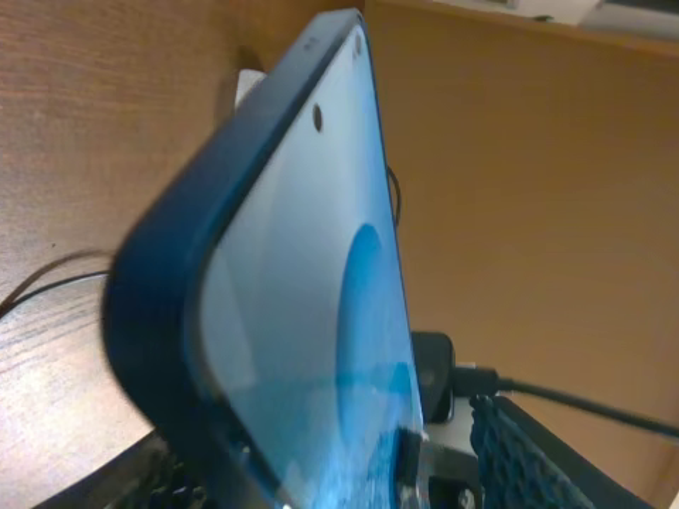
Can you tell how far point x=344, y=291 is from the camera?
~10.5 cm.
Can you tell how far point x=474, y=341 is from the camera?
~86.7 cm.
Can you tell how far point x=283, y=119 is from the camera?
~7.4 cm.
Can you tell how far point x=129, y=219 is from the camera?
~39.3 cm.
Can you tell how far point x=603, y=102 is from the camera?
~74.2 cm.
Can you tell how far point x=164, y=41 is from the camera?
~37.4 cm.
